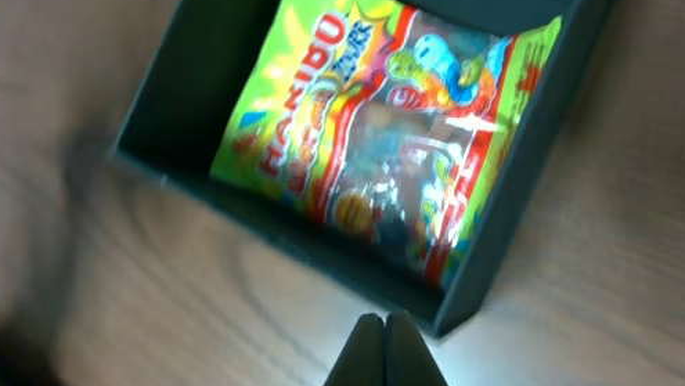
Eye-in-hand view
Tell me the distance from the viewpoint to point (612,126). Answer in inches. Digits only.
8.4
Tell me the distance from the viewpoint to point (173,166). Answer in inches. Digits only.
10.8
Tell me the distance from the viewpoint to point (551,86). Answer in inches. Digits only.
6.7
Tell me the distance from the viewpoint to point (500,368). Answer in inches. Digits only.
8.7
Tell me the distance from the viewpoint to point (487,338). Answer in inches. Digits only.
8.9
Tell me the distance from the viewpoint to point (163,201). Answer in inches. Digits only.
13.2
